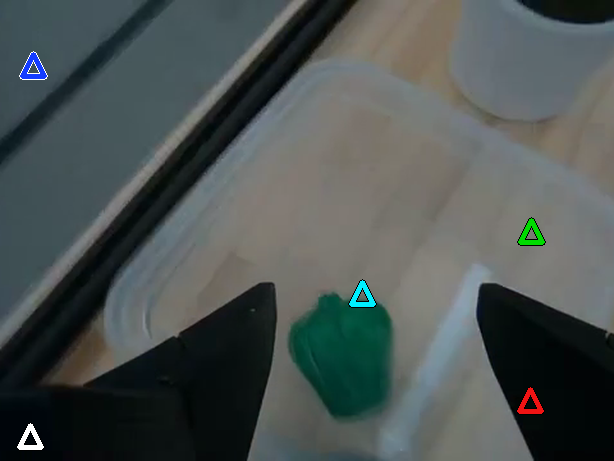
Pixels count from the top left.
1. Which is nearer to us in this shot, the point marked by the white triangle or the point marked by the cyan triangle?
It's the point marked by the white triangle.
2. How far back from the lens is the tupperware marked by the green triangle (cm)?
23.1 cm from the camera.
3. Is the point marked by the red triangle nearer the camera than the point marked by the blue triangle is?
yes
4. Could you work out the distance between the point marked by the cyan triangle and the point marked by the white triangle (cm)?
Around 19.4 cm.
